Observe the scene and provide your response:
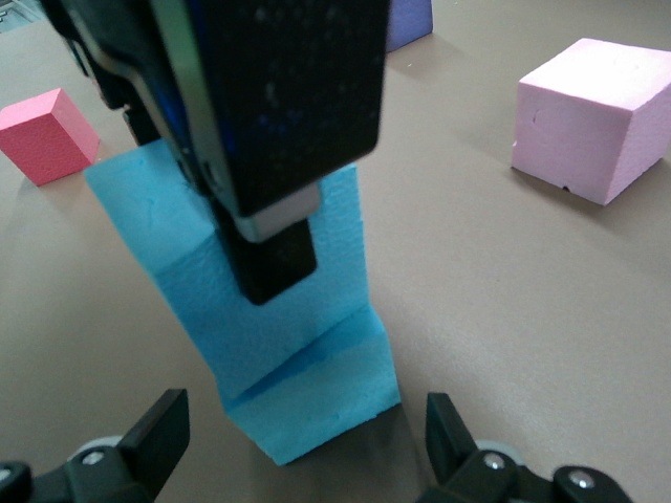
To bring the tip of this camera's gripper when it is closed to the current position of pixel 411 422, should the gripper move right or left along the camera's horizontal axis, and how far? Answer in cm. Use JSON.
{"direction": "right", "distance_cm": 4.3}

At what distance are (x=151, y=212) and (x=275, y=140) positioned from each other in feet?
0.15

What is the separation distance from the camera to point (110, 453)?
107 mm

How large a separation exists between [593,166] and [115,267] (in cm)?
31.5

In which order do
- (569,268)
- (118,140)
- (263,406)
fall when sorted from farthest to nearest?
(118,140), (569,268), (263,406)

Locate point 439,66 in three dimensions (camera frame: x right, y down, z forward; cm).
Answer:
(9.8, -18.0, 38.9)

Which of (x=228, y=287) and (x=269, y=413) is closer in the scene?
(x=228, y=287)

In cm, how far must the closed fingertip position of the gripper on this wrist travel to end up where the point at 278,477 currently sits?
4.0

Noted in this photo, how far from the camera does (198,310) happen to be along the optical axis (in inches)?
4.06

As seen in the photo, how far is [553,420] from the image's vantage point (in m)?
0.17

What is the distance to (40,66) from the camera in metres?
0.69

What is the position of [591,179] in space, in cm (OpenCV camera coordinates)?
(14.6, -4.2, 23.2)

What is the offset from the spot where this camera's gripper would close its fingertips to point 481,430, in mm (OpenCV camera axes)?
(71, 14, 5)

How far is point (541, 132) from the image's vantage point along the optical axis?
0.793ft

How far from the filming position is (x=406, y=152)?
0.31m

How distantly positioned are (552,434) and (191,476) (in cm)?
15.6

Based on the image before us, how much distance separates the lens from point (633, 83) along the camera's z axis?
0.21 m

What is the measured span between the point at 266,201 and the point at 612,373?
173 millimetres

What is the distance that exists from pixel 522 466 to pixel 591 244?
15.7 centimetres

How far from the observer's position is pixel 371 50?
68 millimetres

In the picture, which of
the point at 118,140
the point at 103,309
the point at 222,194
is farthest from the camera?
the point at 118,140

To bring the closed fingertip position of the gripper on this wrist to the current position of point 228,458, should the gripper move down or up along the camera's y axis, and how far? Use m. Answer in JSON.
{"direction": "down", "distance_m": 0.034}

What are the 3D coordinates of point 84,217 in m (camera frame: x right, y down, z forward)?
(-0.217, -0.030, 0.344)

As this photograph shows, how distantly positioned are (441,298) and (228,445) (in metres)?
0.13

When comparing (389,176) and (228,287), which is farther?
(389,176)

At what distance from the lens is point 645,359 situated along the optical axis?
17.3 cm

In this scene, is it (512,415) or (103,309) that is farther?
(103,309)
